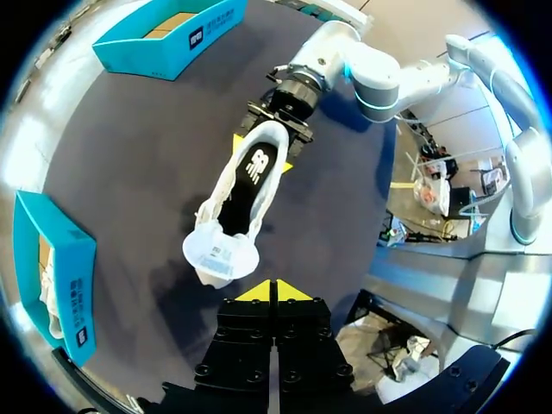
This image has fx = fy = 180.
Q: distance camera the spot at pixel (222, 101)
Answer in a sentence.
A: The picture puts the spot at pixel (222, 101) at a depth of 337 millimeters.
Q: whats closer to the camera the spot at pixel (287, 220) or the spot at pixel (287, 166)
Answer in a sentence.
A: Of the spot at pixel (287, 220) and the spot at pixel (287, 166), the one in front from the camera's view is the spot at pixel (287, 166).
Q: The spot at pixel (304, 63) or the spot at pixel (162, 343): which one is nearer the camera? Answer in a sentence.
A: Between the spot at pixel (304, 63) and the spot at pixel (162, 343), the one closer to the camera is the spot at pixel (304, 63).
